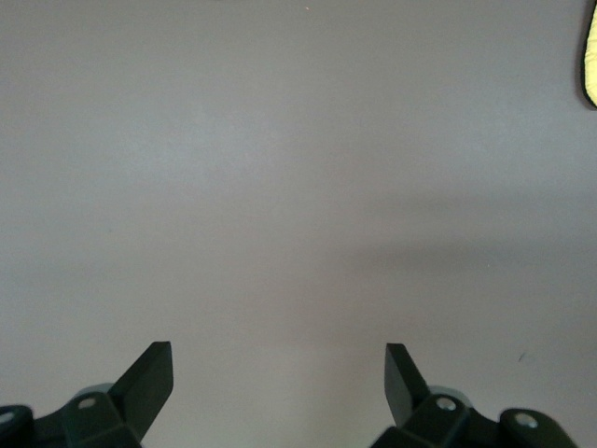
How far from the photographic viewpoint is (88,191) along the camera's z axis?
2.036ft

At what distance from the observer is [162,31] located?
57.3cm

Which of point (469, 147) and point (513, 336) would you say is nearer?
point (469, 147)

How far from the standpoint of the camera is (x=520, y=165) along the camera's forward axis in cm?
57.9

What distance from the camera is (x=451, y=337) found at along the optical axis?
62.9 centimetres

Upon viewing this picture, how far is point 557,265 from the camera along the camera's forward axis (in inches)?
23.65

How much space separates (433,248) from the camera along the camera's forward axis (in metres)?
0.61

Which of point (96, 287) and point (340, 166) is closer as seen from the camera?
point (340, 166)

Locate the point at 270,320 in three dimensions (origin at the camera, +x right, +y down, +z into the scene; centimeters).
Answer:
(-5.6, 16.4, 64.0)

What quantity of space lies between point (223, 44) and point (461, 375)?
0.69 metres

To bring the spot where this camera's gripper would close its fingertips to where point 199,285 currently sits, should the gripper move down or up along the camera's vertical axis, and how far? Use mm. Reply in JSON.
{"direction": "down", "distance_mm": 38}

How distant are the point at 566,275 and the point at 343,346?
0.40m

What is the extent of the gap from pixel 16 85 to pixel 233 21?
0.38m

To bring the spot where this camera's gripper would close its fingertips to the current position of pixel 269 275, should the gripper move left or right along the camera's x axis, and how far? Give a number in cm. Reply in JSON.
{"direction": "left", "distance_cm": 4.6}

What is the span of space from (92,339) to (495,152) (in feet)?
2.55

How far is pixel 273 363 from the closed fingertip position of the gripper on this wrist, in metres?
0.52

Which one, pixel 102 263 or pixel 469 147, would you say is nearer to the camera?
pixel 469 147

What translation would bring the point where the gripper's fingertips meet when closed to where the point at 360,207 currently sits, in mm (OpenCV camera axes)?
(108, -96, 435)

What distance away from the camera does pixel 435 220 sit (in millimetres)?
598

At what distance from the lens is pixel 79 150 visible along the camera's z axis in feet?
2.00

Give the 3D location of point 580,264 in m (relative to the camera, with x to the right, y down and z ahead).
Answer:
(0.467, 0.061, 0.599)

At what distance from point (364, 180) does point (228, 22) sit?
0.33m

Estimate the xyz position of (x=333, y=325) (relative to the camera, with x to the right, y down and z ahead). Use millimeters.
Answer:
(56, 171, 635)

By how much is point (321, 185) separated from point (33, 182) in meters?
0.50

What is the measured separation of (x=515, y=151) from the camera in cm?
57.6
